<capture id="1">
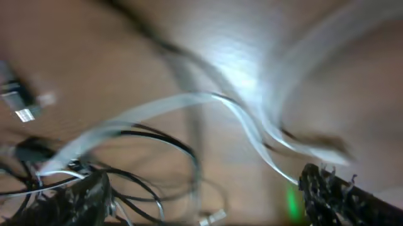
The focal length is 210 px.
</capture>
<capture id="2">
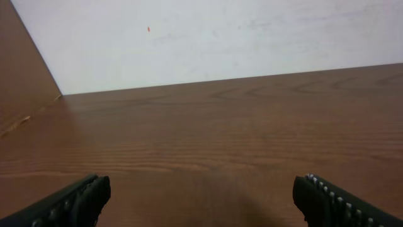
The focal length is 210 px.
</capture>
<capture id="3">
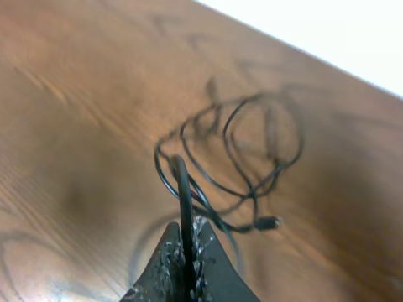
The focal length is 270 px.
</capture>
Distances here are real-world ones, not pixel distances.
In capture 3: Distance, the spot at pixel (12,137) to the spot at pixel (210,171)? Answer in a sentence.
The actual distance between the spot at pixel (12,137) and the spot at pixel (210,171) is close to 32.5 cm.
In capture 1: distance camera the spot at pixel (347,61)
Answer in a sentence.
Seen from the camera, the spot at pixel (347,61) lies at a depth of 9.8 cm.
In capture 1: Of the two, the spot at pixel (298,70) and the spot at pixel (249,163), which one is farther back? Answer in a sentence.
Comparing the spot at pixel (298,70) with the spot at pixel (249,163), the object at greater depth is the spot at pixel (249,163).
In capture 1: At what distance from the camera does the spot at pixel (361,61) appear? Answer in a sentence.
The scene depth at the spot at pixel (361,61) is 9.6 cm.
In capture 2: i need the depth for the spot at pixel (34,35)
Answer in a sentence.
The spot at pixel (34,35) has a depth from the camera of 59.2 cm.
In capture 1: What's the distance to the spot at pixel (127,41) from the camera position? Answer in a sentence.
The spot at pixel (127,41) appears at a camera distance of 11.2 cm.
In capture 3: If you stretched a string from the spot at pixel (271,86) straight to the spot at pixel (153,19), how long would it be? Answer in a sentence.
distance from the spot at pixel (271,86) to the spot at pixel (153,19) is roughly 27.0 cm
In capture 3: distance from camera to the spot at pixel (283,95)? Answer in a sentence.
Along the camera's viewing axis, the spot at pixel (283,95) is 49.3 cm out.
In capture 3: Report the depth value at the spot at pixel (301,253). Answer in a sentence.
In camera coordinates, the spot at pixel (301,253) has a depth of 39.3 cm.
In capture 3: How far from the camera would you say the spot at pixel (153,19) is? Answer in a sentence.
Measured from the camera, the spot at pixel (153,19) is 53.9 cm away.
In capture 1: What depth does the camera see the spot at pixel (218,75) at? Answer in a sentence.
The camera sees the spot at pixel (218,75) at a depth of 11.7 cm.
